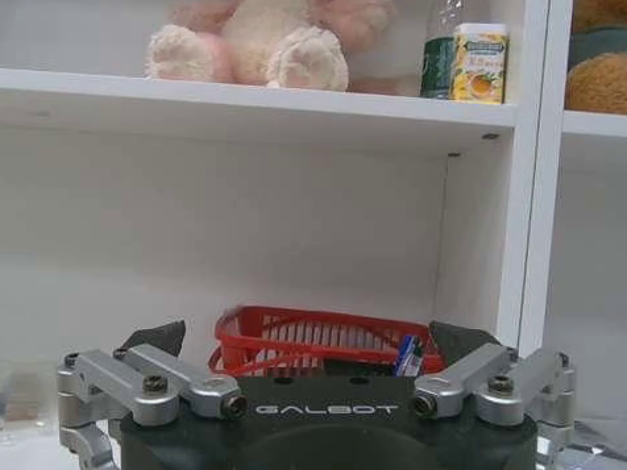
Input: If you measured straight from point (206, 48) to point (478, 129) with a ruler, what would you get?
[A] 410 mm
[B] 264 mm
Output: [B]
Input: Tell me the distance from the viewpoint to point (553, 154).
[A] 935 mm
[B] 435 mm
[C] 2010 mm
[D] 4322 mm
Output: [B]
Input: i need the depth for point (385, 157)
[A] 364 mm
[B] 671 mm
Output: [B]
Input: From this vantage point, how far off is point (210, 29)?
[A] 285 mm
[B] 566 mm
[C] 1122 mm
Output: [B]
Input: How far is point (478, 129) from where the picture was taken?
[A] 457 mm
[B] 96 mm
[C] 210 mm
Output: [A]
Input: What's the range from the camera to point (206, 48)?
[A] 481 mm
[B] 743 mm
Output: [A]
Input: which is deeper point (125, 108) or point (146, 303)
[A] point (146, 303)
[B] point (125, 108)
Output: [A]
